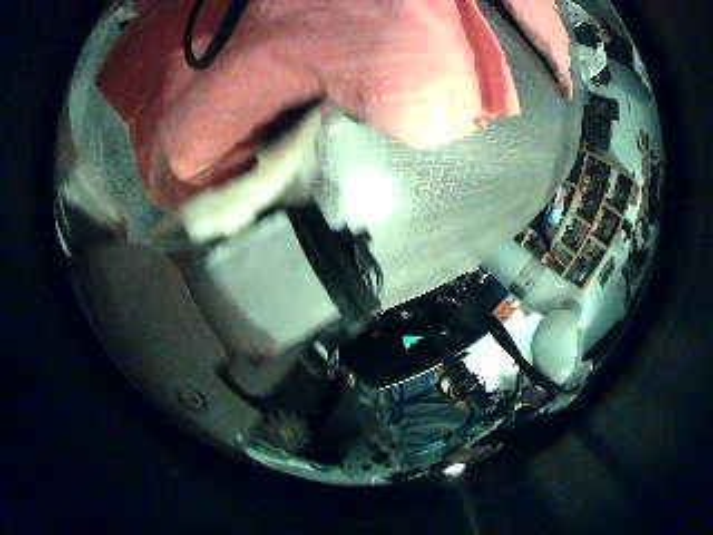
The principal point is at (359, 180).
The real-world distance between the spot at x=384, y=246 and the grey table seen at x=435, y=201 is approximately 41 millimeters.
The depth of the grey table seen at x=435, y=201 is 97 millimeters.
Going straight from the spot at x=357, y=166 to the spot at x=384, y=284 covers 99 millimeters.
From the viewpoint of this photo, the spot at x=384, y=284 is 117 millimeters away.
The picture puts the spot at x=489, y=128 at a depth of 90 millimeters.
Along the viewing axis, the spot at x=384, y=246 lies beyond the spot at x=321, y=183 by 27 millimeters.
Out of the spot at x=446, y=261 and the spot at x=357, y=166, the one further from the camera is the spot at x=446, y=261.
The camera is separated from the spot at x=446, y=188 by 96 millimeters.
